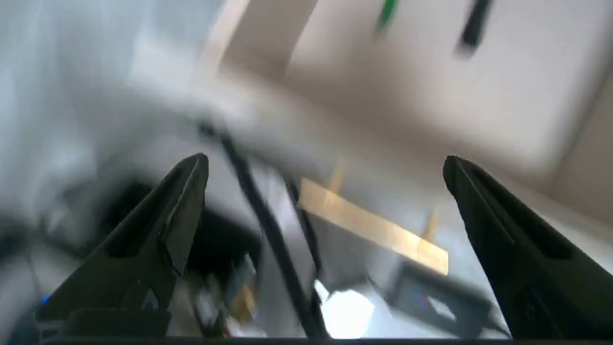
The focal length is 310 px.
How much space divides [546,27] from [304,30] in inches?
11.37

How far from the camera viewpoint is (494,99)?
1.243 ft

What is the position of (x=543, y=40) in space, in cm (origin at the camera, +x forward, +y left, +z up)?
(37.1, -28.4, 15.6)

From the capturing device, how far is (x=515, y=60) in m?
0.376

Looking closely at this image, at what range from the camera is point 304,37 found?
0.387 meters

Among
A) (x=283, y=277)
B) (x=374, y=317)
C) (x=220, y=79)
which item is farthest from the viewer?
(x=374, y=317)

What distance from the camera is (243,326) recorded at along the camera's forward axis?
0.492 metres

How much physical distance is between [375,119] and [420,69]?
0.084 meters

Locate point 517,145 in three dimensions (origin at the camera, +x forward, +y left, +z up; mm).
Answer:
(371, -253, 31)

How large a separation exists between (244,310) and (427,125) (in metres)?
0.381

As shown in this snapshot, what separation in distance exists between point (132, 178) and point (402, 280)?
572mm

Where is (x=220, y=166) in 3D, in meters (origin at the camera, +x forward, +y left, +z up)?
(0.483, 0.131, 0.008)

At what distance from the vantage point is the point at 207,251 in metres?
0.495

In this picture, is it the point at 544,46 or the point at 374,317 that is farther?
the point at 374,317

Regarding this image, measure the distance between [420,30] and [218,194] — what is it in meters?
0.362

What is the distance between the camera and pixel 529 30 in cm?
37.4

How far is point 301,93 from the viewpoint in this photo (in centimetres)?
38.2

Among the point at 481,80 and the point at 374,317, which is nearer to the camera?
the point at 481,80

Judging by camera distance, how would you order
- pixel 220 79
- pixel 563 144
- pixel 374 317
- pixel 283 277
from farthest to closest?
pixel 374 317 > pixel 283 277 > pixel 563 144 > pixel 220 79

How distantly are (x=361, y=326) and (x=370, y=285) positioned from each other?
0.329 ft

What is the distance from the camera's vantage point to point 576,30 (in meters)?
0.364

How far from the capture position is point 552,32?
0.369 meters

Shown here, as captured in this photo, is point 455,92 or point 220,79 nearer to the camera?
point 220,79
